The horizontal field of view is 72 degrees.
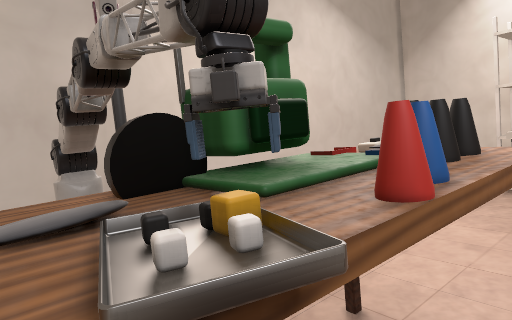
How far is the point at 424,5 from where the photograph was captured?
479.3 cm

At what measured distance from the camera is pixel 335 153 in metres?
1.216

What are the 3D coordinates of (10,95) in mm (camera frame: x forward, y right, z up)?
(2163, -1519, 399)

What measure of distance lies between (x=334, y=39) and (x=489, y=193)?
3742 mm

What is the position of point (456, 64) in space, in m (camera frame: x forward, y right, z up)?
(4.582, 2.628, 1.252)

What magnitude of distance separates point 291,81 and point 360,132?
3.631 m

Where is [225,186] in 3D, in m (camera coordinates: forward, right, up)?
(0.821, -0.072, -0.062)

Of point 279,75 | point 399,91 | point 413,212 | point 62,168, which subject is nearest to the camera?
point 413,212

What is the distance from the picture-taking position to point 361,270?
0.453 m

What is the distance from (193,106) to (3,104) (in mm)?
2260

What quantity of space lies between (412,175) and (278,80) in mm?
571

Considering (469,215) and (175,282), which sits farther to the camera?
(469,215)

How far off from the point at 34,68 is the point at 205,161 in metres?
1.847

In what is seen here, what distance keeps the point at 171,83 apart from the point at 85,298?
2666 millimetres

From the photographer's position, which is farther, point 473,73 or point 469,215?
point 473,73

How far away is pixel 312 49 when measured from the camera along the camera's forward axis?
3905 mm

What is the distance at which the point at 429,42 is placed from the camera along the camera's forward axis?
15.767 feet

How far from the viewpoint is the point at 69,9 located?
236.6 centimetres

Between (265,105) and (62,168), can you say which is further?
(62,168)

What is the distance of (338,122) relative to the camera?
420.7cm

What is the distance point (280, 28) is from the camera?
3.459 ft

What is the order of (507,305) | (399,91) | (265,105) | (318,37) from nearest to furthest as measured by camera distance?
1. (265,105)
2. (507,305)
3. (318,37)
4. (399,91)

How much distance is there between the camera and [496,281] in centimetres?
192.8
